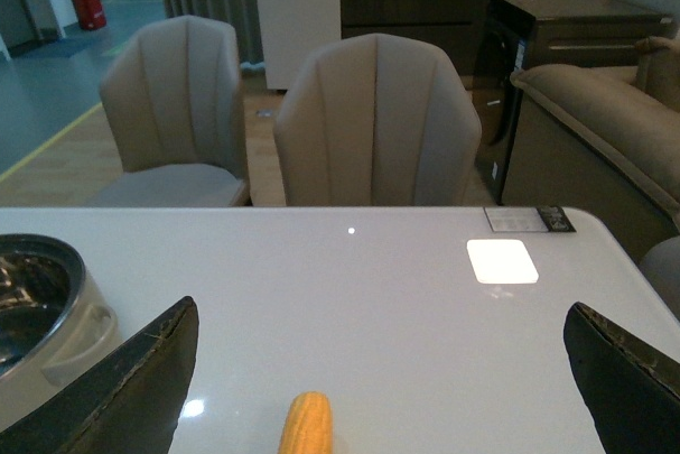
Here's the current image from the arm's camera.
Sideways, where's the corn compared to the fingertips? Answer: Left by 4.1 centimeters
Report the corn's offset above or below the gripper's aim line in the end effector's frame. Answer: Down by 27.8 centimeters
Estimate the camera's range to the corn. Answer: 37.1 centimeters
